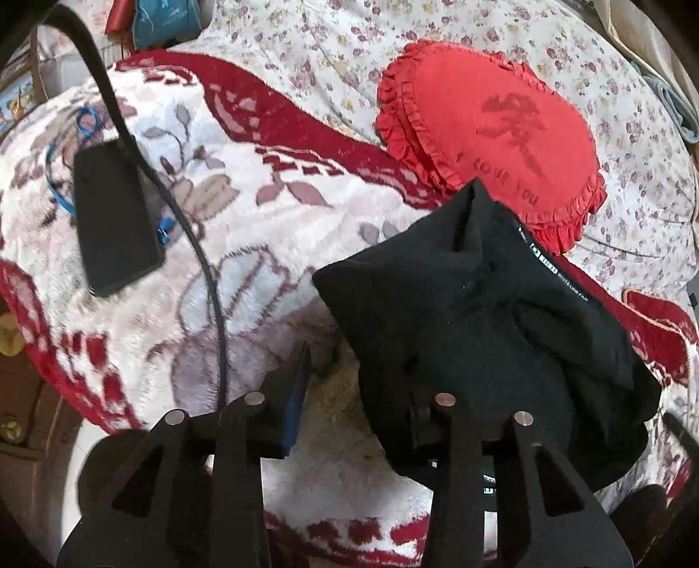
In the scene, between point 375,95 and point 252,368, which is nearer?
point 252,368

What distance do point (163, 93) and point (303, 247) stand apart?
291 millimetres

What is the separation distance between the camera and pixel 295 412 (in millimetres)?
83

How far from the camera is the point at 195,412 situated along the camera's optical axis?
134 millimetres

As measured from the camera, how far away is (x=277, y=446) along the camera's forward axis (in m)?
0.065

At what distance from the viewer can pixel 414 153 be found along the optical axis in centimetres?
33.6

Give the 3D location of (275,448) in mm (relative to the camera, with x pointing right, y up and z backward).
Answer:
(-20, -46, -65)

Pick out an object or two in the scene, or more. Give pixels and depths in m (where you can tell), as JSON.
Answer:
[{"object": "red frilled heart cushion", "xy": [493, 136], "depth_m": 0.278}, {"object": "black pants", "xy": [493, 331]}, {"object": "floral quilt", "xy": [305, 57], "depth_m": 0.366}, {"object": "cable", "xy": [209, 270]}]

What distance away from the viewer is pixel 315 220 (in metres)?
0.230

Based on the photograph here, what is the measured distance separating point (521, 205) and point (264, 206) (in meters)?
0.327

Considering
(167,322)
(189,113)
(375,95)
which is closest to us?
(167,322)

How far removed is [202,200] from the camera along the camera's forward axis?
0.228 meters

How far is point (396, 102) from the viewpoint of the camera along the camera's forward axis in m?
0.329

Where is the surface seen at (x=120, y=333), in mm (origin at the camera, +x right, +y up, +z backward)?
(-167, -35, -145)

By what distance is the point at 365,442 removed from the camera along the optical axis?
146mm

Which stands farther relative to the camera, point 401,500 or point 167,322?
point 167,322

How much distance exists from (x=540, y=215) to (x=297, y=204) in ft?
1.089

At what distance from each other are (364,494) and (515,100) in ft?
1.581
